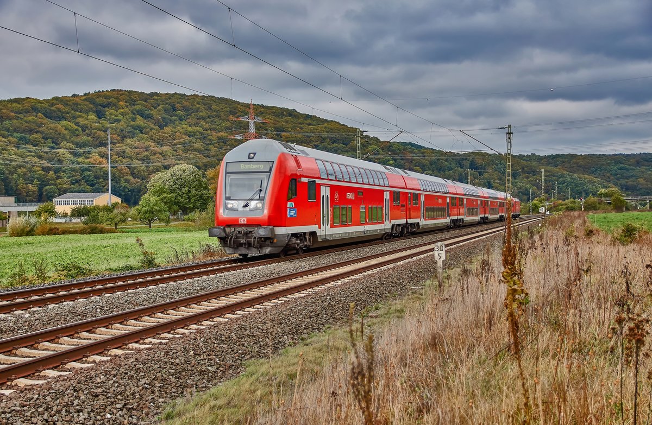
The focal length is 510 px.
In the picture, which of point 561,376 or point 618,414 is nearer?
point 618,414

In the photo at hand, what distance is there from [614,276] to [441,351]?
5.05m

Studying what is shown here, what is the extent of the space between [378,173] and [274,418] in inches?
960

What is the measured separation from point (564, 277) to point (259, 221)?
10.8 meters

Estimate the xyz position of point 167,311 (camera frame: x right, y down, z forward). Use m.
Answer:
(-3.02, 1.89, 9.81)

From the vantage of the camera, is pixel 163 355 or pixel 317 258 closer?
pixel 163 355

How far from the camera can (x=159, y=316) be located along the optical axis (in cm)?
952

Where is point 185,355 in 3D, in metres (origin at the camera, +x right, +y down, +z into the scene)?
(-1.92, 1.95, 7.02)

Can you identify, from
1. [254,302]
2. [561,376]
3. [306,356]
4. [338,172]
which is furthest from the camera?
[338,172]

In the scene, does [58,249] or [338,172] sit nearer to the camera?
[338,172]

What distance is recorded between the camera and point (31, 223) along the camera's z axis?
40.9 metres

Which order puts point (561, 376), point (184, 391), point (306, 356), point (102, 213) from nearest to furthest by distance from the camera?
point (561, 376) → point (184, 391) → point (306, 356) → point (102, 213)

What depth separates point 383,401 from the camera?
13.6 ft

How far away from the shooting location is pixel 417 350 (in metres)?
6.05

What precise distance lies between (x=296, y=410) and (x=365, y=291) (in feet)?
27.4

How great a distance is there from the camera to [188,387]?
6.04 m

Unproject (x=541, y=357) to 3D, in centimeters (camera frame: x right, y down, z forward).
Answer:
(222, 150, 530)

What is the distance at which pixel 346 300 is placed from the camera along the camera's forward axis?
11.3m

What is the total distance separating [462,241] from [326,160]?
10179mm

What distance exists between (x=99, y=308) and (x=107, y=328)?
1916mm

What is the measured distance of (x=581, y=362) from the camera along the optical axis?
5.11 metres

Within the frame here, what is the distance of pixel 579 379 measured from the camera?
15.6 ft

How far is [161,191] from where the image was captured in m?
68.1
